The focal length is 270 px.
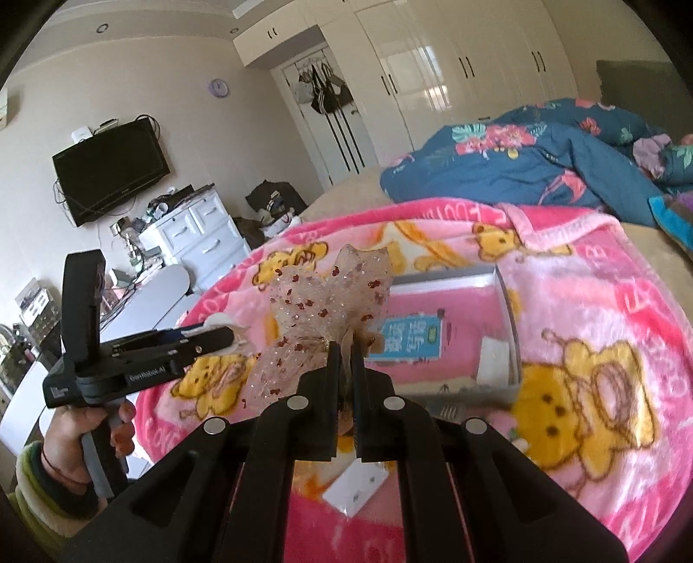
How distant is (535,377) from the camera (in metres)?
0.240

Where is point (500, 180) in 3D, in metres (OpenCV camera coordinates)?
(0.355, -0.237, 0.499)

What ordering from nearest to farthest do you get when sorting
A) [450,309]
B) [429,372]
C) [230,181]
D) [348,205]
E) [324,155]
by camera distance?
[429,372] < [450,309] < [348,205] < [230,181] < [324,155]

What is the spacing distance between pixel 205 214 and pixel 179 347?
1566mm

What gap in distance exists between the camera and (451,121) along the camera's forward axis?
2.060 meters

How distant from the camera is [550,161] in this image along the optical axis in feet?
1.443

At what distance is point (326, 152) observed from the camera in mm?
3209

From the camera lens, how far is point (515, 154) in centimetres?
46.5

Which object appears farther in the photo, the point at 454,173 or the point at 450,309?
the point at 454,173

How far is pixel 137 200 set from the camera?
1252mm

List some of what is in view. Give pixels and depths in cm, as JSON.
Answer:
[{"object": "sheer pink bow hair clip", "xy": [329, 303], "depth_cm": 15.0}, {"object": "white card", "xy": [355, 490], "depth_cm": 20.8}, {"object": "box", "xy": [505, 295], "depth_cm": 32.7}]

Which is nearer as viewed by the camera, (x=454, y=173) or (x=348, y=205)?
(x=454, y=173)

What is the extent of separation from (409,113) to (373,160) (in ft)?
3.283

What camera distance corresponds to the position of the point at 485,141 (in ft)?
1.681

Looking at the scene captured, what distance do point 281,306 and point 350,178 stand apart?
1.618m

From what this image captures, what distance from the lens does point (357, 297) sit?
0.146 meters

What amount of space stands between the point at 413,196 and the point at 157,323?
125.9 centimetres

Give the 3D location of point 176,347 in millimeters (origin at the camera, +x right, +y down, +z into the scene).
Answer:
(-124, 46, 164)
